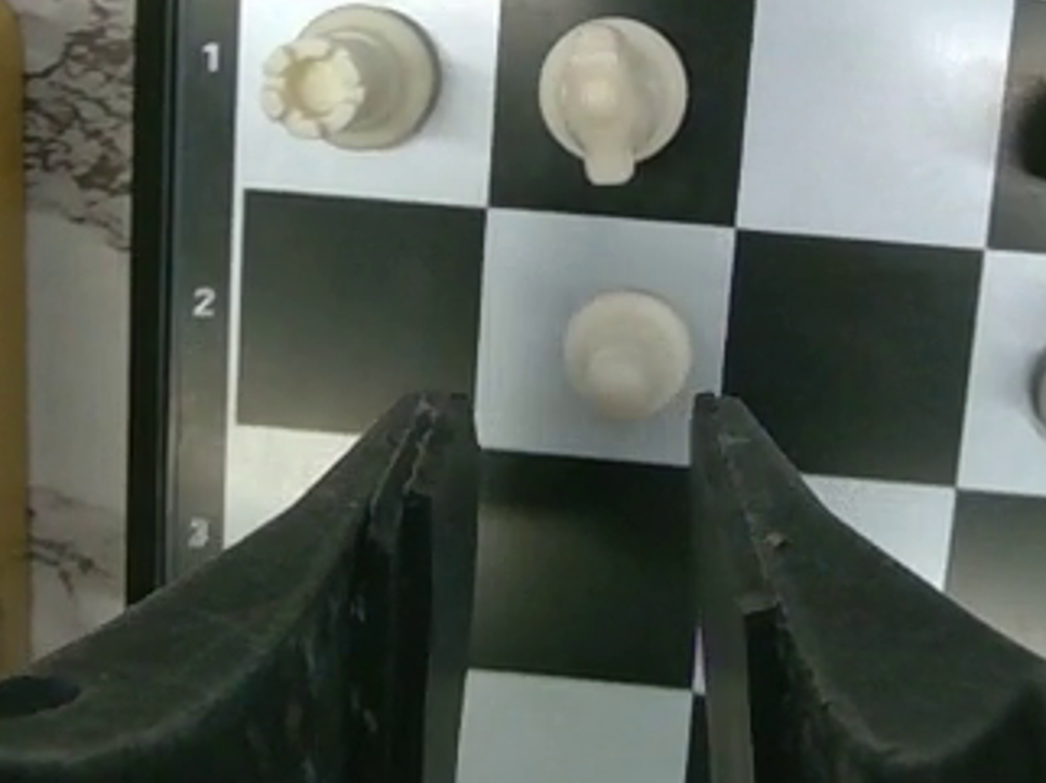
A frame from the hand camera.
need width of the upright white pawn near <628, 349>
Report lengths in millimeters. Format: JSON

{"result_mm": 16}

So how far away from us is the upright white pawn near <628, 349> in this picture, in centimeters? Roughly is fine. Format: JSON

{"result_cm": 18}

